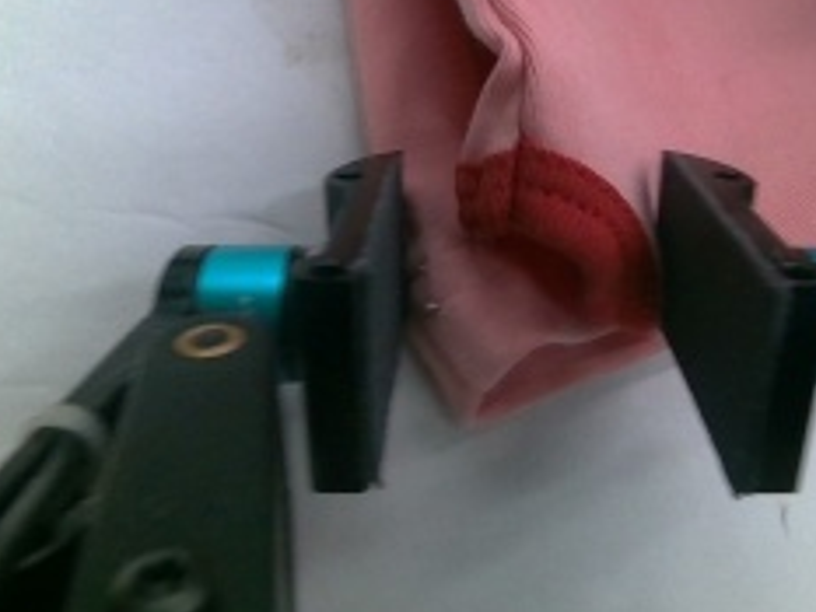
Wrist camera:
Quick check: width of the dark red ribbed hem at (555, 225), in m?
About 0.016 meters, judging by the image.

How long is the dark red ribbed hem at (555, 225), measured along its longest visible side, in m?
It comes to about 0.030 meters.

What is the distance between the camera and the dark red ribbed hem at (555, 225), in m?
Looks like 0.096 meters.

